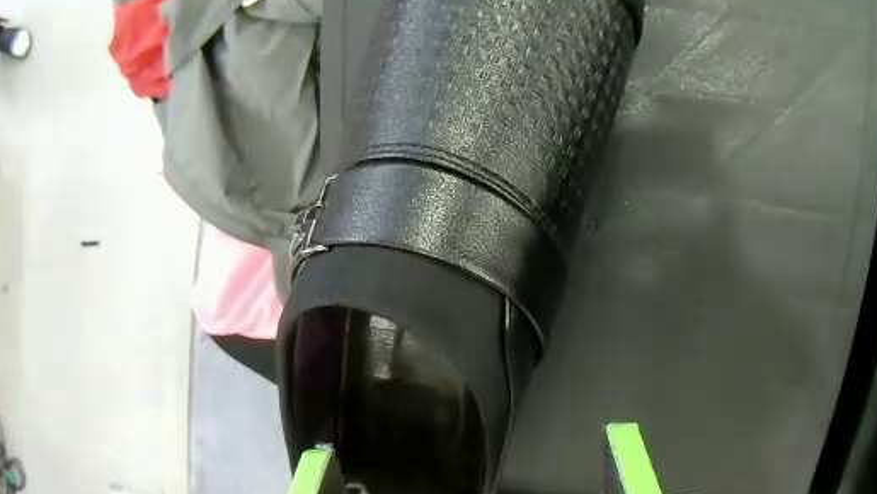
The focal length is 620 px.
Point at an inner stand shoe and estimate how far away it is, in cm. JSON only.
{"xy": [429, 251], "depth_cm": 14.1}
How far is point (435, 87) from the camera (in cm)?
15.3
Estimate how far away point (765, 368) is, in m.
0.21
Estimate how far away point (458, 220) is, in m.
0.14
